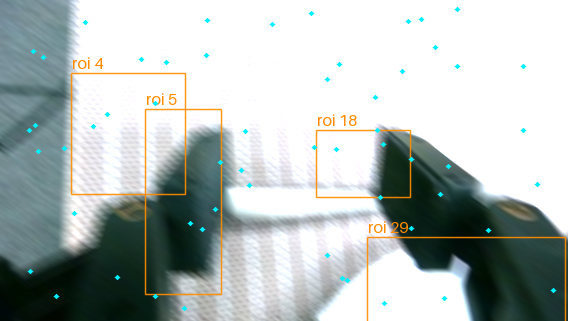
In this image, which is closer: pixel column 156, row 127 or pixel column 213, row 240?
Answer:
pixel column 213, row 240
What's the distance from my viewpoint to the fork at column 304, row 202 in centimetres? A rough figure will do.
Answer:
14
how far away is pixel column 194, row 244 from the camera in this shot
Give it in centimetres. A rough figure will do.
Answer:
8
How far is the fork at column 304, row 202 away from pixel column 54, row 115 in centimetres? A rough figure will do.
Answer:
84
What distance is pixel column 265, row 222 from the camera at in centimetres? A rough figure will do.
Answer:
14
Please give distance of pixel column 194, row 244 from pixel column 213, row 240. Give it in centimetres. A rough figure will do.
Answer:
1
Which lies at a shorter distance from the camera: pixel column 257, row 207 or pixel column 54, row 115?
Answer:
pixel column 257, row 207
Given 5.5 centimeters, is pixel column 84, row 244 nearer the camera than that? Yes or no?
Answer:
no
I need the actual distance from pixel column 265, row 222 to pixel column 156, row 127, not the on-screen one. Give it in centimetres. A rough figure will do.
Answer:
6
